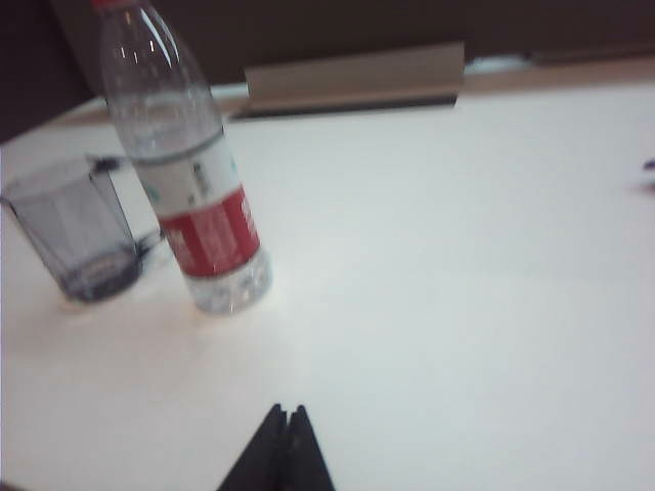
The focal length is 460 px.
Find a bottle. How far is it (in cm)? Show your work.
Pixel: (162, 107)
Endpoints: (134, 166), (223, 133)
Span in the image = sqrt((223 - 134)^2 + (166 - 133)^2) = 95 px
Real span ≈ 5.8 cm
Depth = focal length * real span / span in the image = 460 * 5.8 / 95 = 28.1 cm
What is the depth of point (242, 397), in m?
0.285
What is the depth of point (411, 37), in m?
0.702
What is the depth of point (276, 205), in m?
0.485
